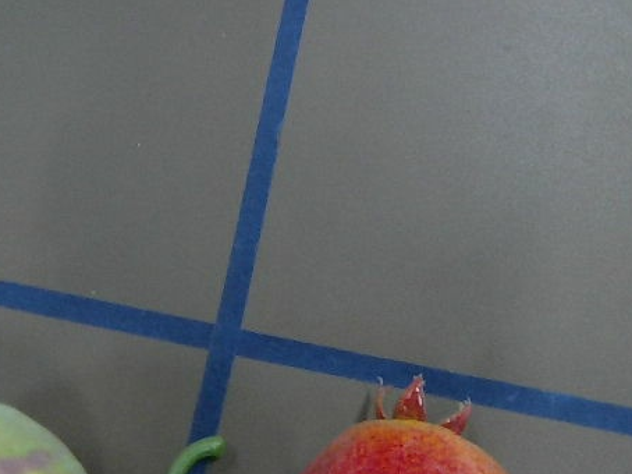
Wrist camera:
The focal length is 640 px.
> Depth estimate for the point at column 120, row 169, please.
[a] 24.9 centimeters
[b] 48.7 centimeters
[a]
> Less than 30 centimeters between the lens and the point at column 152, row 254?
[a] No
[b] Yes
[b]
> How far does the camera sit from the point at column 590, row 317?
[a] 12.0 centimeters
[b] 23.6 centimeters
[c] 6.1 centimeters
[b]
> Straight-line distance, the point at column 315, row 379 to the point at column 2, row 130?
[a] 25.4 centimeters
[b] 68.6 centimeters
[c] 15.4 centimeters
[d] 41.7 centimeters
[c]
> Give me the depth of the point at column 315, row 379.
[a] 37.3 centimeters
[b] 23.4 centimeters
[b]
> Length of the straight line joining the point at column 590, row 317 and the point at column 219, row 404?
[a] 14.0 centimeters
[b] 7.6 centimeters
[a]
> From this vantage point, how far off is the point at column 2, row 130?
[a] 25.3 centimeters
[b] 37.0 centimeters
[a]
